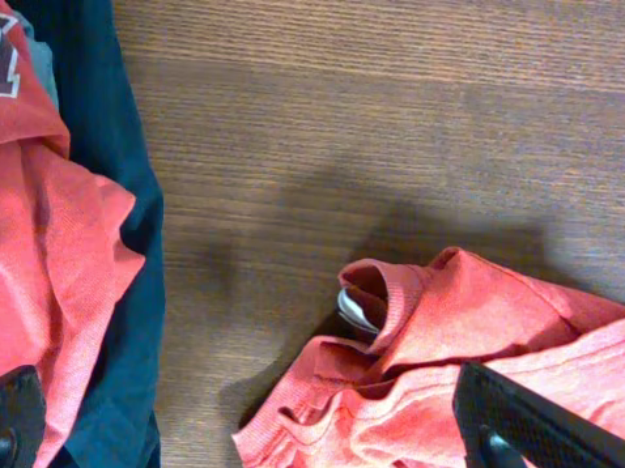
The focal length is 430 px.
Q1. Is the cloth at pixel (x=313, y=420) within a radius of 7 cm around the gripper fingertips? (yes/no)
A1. No

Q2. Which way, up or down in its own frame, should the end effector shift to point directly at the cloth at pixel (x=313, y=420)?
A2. Down

